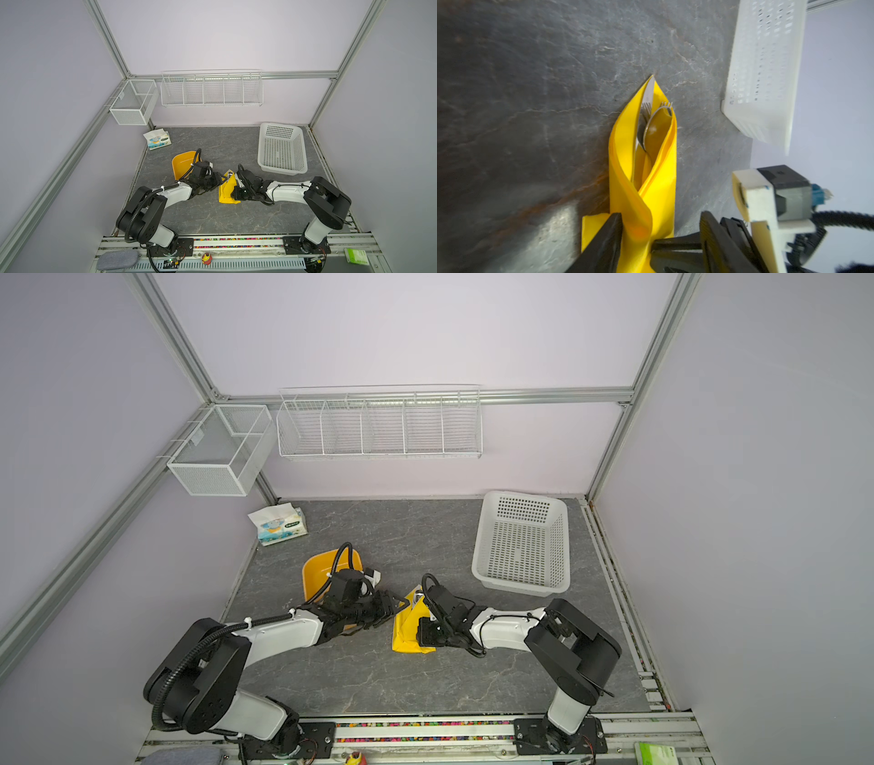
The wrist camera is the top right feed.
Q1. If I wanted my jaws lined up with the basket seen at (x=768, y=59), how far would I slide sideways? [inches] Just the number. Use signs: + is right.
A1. 7.0

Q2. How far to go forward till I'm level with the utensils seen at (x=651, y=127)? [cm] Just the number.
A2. 7.6

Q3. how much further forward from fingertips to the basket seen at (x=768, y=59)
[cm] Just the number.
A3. 20.1

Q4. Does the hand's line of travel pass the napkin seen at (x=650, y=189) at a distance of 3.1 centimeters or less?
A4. yes

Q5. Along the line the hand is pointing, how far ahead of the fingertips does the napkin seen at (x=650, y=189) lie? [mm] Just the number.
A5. 44

